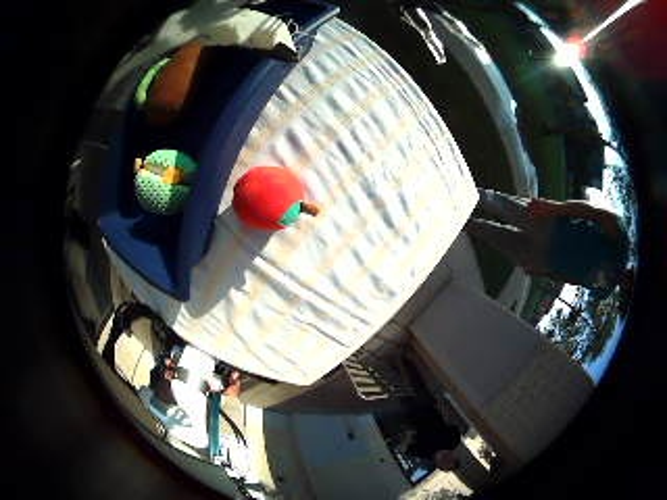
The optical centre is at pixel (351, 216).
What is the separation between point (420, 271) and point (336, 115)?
338 millimetres

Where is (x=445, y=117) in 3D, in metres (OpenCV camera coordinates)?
(0.940, -1.106, 1.153)

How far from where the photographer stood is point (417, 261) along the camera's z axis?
1.029 ft

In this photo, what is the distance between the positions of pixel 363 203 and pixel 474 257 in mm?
2160

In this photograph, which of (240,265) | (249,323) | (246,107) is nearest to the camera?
(246,107)

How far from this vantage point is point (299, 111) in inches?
7.08

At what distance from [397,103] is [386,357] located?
92.33 inches

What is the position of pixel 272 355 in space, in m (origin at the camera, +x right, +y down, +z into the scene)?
(-0.170, 0.275, 0.266)

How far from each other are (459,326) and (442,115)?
2074 mm

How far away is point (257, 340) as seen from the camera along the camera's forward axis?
9.73 inches

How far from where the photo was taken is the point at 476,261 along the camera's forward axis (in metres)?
1.704

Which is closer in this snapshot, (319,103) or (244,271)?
(319,103)

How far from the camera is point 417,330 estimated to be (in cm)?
149.0

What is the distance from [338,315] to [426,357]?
1842 mm

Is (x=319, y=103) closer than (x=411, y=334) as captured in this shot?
Yes

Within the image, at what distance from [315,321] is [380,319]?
0.148 metres

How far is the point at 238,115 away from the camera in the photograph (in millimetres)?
92

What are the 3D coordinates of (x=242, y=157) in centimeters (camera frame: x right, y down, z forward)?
(-14.3, -10.0, 17.4)

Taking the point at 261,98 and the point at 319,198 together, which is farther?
the point at 319,198

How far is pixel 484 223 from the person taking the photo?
98.3 centimetres

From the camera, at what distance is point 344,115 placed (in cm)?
20.0

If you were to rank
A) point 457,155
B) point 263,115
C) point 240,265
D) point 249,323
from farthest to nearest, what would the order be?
point 457,155
point 249,323
point 240,265
point 263,115

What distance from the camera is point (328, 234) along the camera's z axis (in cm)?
24.0
